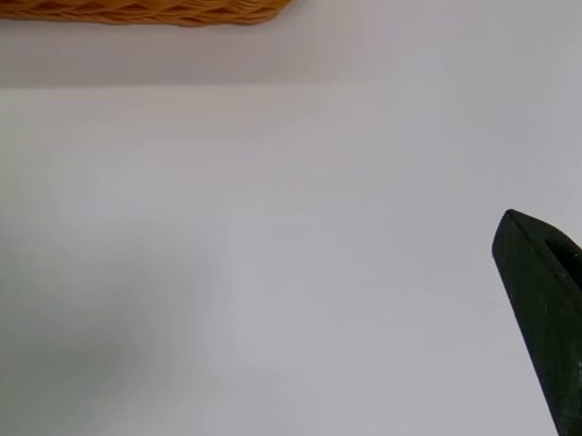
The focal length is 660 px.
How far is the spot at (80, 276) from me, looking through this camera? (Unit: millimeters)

It's 321 millimeters away.

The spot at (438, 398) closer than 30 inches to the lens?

yep

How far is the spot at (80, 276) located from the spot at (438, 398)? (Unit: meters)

I'd say 0.188 meters.

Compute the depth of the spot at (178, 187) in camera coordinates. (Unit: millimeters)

Around 351 millimeters.

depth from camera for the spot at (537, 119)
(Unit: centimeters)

Maybe 41.6 centimeters.

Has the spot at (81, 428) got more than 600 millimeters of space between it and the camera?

nope

